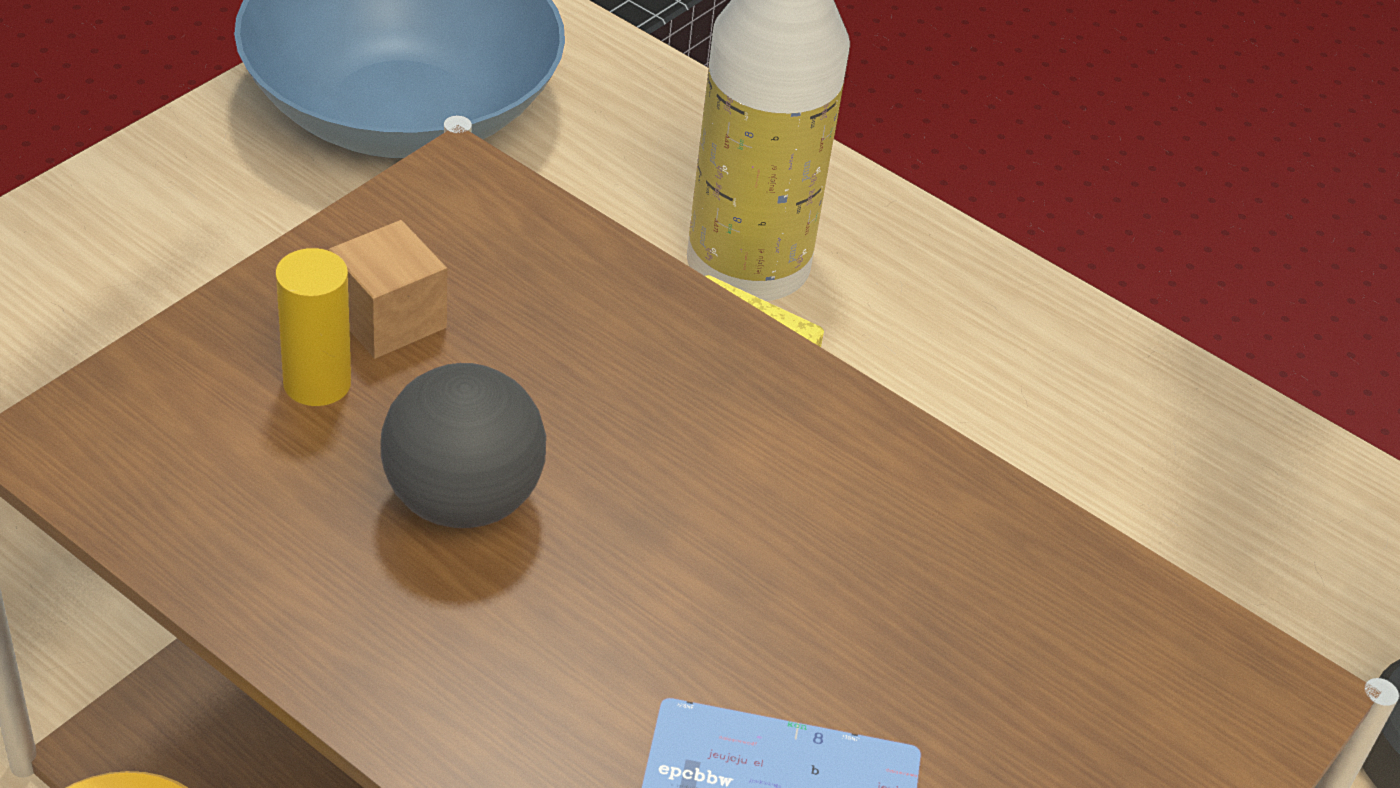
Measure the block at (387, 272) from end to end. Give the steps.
Actual span ≈ 4.3 cm
Opposite edges: (371, 232), (414, 340)
Span in pixels = √((414 − 371)² + (340 − 232)²) = 116 px
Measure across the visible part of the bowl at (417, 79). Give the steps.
Actual span ≈ 16.2 cm
Opposite edges: (253, 79), (550, 79)
Span in pixels = 550 − 253 = 297 px
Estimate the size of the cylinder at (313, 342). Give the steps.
Actual span ≈ 6.0 cm
Opposite edges: (311, 248), (316, 405)
Span in pixels = √((316 − 311)² + (405 − 248)²) = 157 px
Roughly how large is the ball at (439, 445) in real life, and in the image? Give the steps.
Actual span ≈ 5.5 cm
Opposite edges: (380, 445), (545, 445)
Span in pixels = 545 − 380 = 165 px
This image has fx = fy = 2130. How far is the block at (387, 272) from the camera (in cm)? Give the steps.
Depth = focal length × actual span / span in pixels = 2130 × 4.3 / 116 = 79.0 cm
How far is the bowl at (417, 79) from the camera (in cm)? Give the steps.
Depth = focal length × actual span / span in pixels = 2130 × 16.2 / 297 = 116.2 cm
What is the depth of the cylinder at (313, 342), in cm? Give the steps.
Depth = focal length × actual span / span in pixels = 2130 × 6.0 / 157 = 81.4 cm
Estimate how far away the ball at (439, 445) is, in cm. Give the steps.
Depth = focal length × actual span / span in pixels = 2130 × 5.5 / 165 = 71.0 cm
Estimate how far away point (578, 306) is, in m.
0.83
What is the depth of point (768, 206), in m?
1.08
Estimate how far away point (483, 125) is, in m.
1.13
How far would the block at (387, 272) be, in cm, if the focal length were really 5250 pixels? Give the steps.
Depth = focal length × actual span / span in pixels = 5250 × 4.3 / 116 = 194.6 cm
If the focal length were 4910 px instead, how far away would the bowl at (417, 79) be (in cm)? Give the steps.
Depth = focal length × actual span / span in pixels = 4910 × 16.2 / 297 = 267.8 cm
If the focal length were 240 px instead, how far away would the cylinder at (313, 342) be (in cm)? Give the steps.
Depth = focal length × actual span / span in pixels = 240 × 6.0 / 157 = 9.2 cm
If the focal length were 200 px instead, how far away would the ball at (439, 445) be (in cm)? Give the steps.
Depth = focal length × actual span / span in pixels = 200 × 5.5 / 165 = 6.7 cm
